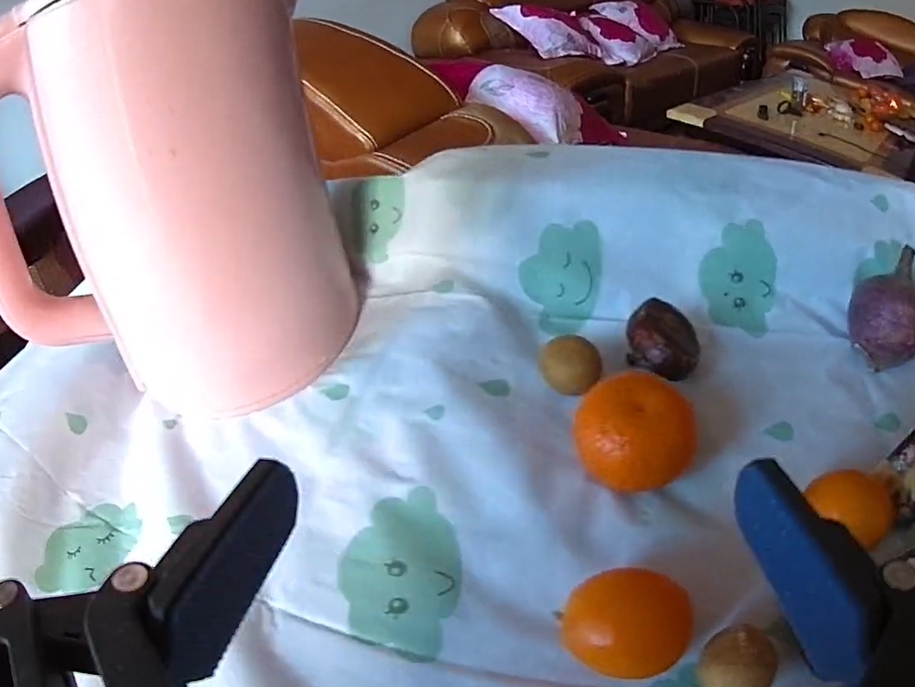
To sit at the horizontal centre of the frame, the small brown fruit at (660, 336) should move left.
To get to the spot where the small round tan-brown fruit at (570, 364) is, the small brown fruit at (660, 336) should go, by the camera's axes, 4.0 cm to the left, 1.2 cm down and 0.2 cm forward.
